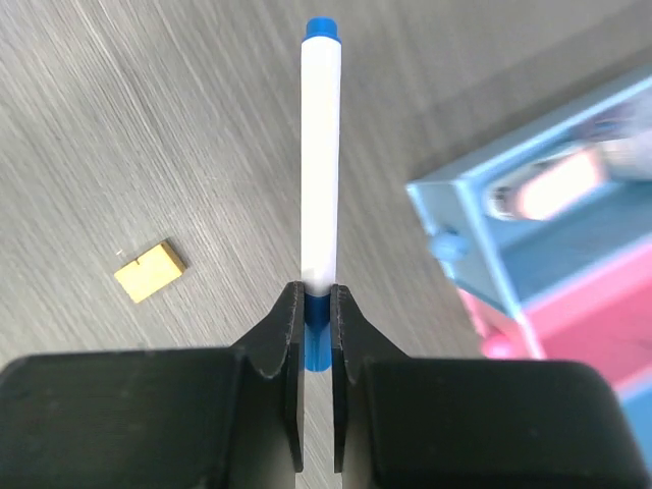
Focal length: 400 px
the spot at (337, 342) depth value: 0.090 m.
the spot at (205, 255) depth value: 0.244 m.
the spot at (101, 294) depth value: 0.241 m.
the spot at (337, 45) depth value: 0.126 m.
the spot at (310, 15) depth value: 0.225 m.
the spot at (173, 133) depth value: 0.228 m.
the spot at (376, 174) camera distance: 0.248 m.
